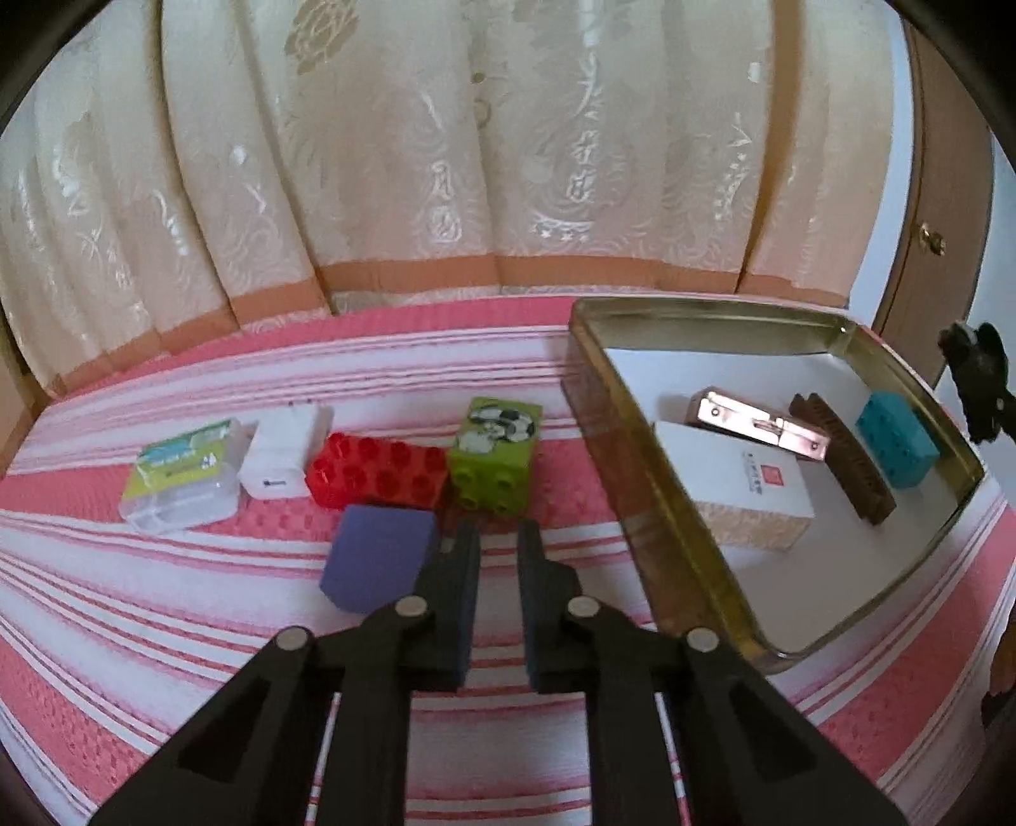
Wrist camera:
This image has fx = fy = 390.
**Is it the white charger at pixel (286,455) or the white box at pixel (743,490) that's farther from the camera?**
The white charger, by depth.

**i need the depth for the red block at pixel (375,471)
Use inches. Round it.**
The depth is 6 in.

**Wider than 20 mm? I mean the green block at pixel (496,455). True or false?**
True

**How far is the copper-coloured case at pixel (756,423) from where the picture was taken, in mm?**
About 149 mm.

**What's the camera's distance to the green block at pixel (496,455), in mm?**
Around 146 mm.

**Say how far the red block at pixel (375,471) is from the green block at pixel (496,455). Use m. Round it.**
It comes to 0.05 m.

